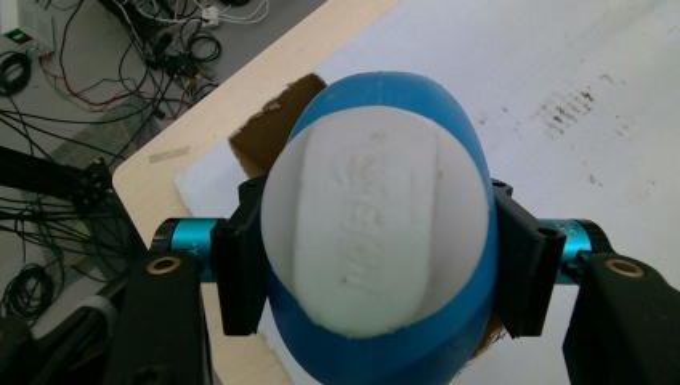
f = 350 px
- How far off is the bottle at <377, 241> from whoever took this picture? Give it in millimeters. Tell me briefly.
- The range from the camera to the bottle at <377, 241> is 68 millimeters.
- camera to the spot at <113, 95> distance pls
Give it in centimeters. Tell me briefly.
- The camera is separated from the spot at <113, 95> by 137.2 centimeters.
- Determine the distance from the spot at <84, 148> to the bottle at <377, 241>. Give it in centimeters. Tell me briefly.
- The spot at <84, 148> and the bottle at <377, 241> are 159.2 centimeters apart.
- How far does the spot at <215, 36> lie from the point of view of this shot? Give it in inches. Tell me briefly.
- From the viewpoint of this photo, the spot at <215, 36> is 53.7 inches away.
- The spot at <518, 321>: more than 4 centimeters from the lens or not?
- Yes.
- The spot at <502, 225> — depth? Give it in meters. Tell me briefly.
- The spot at <502, 225> lies at roughly 0.089 meters from the camera.
